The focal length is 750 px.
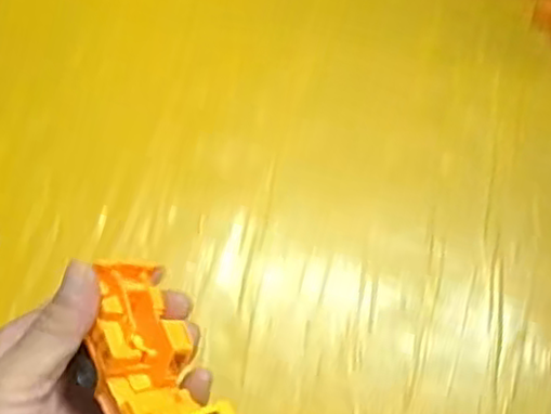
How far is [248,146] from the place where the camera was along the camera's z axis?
48.2 centimetres

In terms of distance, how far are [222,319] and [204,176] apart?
9.6 centimetres

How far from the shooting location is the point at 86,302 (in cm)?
31.5

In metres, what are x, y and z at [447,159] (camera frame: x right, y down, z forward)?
(0.107, -0.029, 0.484)

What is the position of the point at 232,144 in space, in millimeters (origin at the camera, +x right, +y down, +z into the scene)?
(-28, -39, 483)

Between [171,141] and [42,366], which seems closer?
[42,366]

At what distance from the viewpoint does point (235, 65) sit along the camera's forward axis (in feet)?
1.667

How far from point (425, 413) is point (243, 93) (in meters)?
0.230

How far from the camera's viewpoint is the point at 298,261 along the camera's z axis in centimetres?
44.5

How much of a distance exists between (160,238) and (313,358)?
116 mm

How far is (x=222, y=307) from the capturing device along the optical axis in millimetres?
432

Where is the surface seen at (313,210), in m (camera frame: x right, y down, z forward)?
(0.023, 0.003, 0.460)

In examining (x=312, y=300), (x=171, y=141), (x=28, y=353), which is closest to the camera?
(x=28, y=353)

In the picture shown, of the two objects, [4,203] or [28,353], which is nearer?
[28,353]

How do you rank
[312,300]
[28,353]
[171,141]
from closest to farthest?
1. [28,353]
2. [312,300]
3. [171,141]

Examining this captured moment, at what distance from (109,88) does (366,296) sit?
21.7 cm

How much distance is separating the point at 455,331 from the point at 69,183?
0.248m

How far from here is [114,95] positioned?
49.7 cm

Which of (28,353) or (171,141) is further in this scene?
(171,141)

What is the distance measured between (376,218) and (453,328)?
7.9 cm

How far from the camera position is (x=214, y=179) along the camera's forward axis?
47.2 centimetres

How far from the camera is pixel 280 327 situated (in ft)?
1.409

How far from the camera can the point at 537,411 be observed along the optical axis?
1.362 ft
